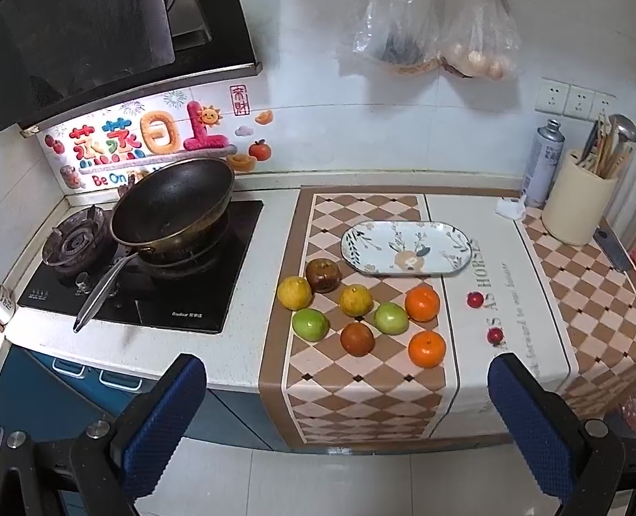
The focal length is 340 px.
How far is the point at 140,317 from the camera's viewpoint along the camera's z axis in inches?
26.19

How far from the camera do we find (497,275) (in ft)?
2.16

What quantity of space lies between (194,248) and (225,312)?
155 mm

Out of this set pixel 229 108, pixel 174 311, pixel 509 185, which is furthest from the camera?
pixel 509 185

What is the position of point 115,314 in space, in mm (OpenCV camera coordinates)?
(-465, 127, 677)

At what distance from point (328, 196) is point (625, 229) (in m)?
0.92

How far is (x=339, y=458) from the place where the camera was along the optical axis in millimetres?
1123

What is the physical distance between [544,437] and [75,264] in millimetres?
1023

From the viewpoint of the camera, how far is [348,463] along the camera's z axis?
1.11m

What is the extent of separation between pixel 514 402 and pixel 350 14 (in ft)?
2.50

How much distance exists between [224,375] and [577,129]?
3.424 ft

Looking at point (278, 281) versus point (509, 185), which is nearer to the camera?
point (278, 281)

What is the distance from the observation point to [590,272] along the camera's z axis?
2.056ft

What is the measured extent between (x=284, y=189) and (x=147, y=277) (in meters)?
0.44

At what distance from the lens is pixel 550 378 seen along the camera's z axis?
1.601ft

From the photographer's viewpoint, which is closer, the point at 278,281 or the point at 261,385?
the point at 261,385

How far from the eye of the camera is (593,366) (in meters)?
0.47

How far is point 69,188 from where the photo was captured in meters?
1.01

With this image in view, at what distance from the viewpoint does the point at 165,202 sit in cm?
80.6

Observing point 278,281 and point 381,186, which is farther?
point 381,186

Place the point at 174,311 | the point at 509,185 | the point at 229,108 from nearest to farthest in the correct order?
the point at 174,311
the point at 229,108
the point at 509,185

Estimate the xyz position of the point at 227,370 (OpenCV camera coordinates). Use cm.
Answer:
(-16.2, 19.9, 57.1)

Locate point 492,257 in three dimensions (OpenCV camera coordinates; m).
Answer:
(0.390, 0.000, 0.696)
